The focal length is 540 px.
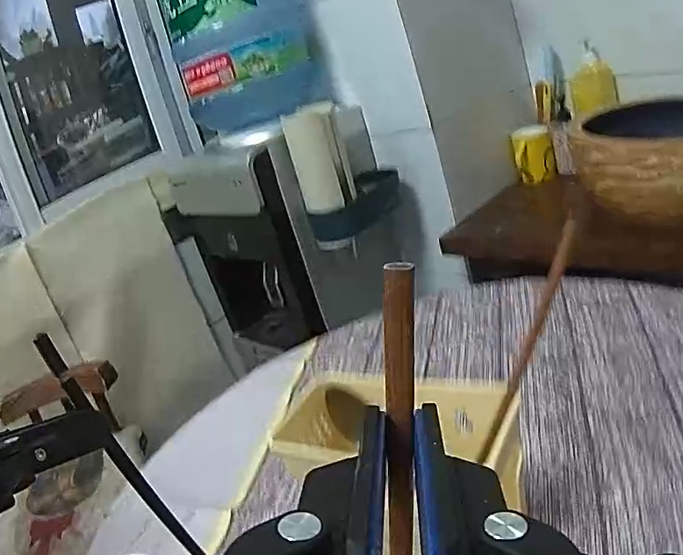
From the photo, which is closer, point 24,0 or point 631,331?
point 631,331

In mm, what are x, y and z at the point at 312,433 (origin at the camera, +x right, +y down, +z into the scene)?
(-20, 102, 347)

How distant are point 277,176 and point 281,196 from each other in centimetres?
3.4

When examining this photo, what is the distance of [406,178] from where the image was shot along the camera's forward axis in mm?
1030

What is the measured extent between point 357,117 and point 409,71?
0.159m

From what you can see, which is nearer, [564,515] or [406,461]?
[406,461]

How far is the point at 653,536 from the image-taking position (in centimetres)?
30.6

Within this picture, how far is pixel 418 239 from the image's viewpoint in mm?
1087

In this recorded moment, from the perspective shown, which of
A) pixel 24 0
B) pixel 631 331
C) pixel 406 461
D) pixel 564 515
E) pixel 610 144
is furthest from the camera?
pixel 24 0

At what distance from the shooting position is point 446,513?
0.074 meters

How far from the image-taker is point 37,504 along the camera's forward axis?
2.404 feet

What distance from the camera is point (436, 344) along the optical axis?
63.1 centimetres

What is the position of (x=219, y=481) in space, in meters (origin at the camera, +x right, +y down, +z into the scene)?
(-0.131, 0.210, 0.524)

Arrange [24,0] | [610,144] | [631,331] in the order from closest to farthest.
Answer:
1. [631,331]
2. [610,144]
3. [24,0]

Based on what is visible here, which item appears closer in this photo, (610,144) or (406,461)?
(406,461)

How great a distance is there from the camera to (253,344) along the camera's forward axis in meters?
1.173

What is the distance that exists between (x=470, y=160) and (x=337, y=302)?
37.5cm

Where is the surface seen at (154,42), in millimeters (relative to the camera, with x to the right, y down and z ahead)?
(-429, -520, 1077)

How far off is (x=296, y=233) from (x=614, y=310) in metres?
0.553

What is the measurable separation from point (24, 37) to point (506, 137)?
1070 mm

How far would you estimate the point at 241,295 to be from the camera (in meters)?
1.178

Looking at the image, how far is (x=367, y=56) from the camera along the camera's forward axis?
0.946 meters

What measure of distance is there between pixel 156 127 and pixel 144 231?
233 mm
